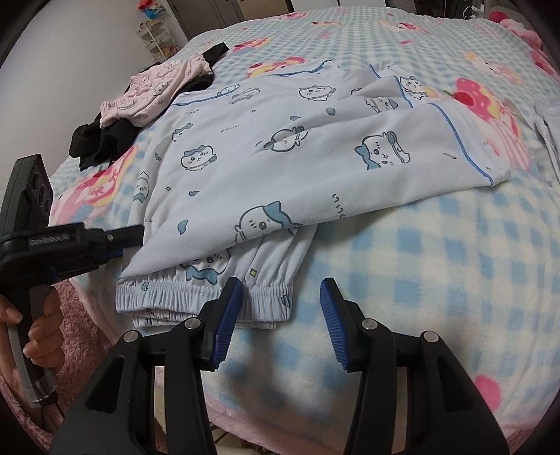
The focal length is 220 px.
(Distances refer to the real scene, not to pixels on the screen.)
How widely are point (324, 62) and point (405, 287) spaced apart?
32.3cm

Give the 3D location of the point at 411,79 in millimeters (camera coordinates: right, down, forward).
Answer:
(168, -190, 184)

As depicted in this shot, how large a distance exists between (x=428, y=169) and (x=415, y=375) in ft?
0.41

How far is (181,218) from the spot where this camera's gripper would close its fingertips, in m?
0.08

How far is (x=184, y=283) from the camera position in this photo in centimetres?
12.5

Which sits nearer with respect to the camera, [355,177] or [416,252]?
[416,252]

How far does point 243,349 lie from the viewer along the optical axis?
106 millimetres

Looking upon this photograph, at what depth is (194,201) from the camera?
0.465 feet

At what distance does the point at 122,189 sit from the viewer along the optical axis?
213 millimetres

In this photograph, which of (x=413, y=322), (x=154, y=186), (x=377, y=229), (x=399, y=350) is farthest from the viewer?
(x=154, y=186)

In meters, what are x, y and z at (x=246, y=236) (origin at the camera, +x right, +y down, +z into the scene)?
(-0.018, 0.004, 0.121)

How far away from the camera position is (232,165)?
6.65 inches

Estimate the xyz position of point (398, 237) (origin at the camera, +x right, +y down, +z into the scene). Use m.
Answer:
(0.065, 0.004, 0.105)

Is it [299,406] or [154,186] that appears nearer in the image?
[299,406]

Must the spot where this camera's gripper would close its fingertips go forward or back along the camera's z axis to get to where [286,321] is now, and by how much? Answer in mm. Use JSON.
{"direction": "back", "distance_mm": 21}

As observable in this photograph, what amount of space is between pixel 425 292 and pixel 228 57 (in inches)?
24.15

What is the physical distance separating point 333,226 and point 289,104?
0.15 m

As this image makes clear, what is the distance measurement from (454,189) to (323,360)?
0.424 feet

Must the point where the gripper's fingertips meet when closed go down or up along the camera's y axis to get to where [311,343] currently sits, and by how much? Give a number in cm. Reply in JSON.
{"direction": "down", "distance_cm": 2.0}

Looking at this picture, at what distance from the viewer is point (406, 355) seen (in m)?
0.06

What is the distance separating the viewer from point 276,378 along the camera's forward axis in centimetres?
9.4

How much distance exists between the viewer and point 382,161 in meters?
0.13

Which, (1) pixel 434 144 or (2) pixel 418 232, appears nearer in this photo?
(2) pixel 418 232

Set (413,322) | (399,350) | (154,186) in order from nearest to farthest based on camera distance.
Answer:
1. (399,350)
2. (413,322)
3. (154,186)

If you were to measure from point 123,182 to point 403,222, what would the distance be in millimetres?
300

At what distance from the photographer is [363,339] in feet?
0.23

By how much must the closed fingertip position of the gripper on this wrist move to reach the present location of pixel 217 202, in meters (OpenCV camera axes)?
(-0.040, -0.054, 0.004)
